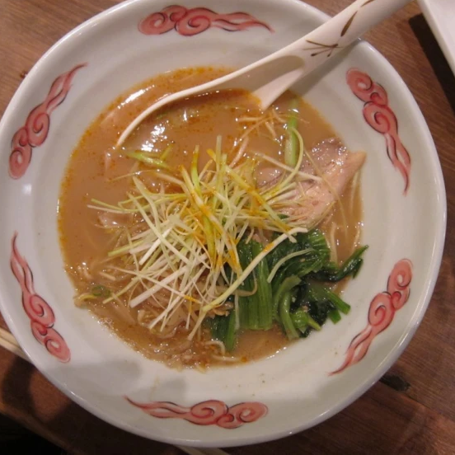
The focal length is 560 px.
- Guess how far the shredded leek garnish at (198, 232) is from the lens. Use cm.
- ~24.9 cm.
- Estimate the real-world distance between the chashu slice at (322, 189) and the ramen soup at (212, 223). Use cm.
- ~5.8 cm.
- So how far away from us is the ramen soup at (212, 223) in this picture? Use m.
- ~0.248 m.
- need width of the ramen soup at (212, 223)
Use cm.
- ~14.0 cm.
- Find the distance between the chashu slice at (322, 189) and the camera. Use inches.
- ~10.4 in.
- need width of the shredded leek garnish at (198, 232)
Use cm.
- ~7.7 cm.
